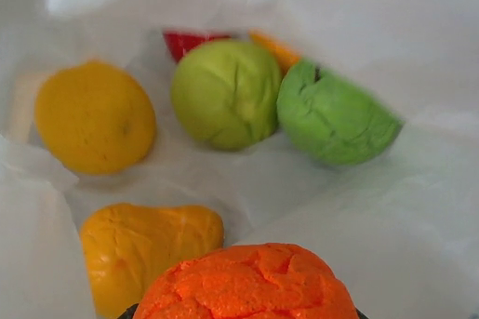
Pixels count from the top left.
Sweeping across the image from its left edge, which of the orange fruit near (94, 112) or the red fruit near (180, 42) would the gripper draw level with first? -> the orange fruit
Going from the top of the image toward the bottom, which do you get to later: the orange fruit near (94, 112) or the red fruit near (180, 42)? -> the orange fruit
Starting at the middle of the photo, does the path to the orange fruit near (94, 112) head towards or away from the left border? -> towards
